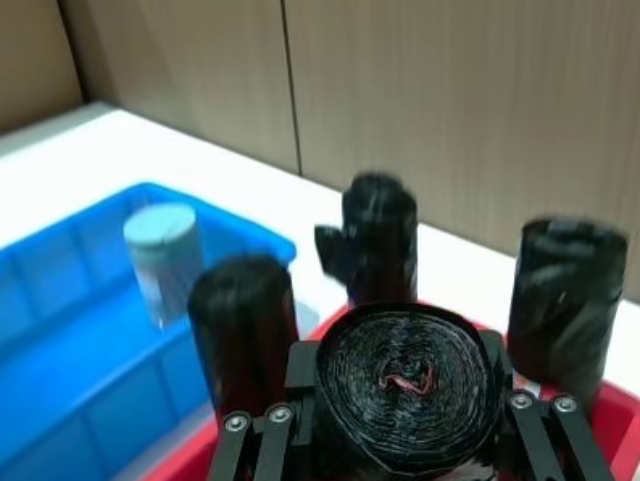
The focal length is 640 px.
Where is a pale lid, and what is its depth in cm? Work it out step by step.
Location: (162, 221)
Opposite edges: (125, 234), (196, 220)
Apparent size = sqrt((196 - 125)^2 + (234 - 220)^2) = 72 px
Real size ≈ 4.7 cm
Depth = focal length * real size / apparent size = 640 * 4.7 / 72 = 41.8 cm
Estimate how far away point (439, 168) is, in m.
0.544
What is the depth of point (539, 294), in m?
0.265
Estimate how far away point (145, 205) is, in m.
0.513
